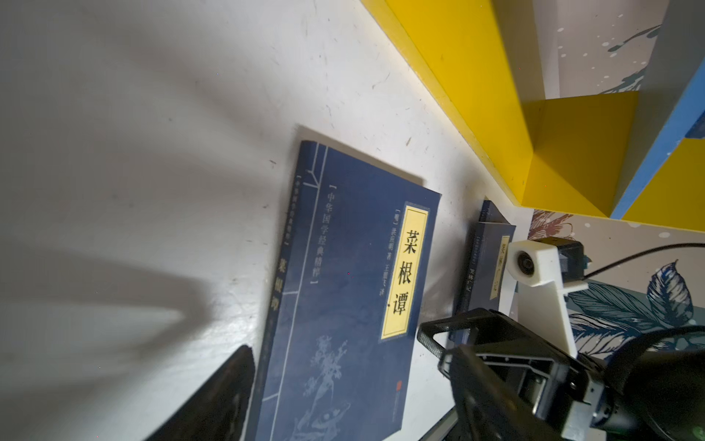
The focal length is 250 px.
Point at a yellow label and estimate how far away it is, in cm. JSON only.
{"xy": [412, 232], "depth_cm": 18.5}
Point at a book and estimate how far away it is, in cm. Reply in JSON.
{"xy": [334, 366], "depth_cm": 15.0}
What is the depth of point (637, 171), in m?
0.227
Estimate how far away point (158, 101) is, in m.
0.079
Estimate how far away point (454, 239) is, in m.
0.285
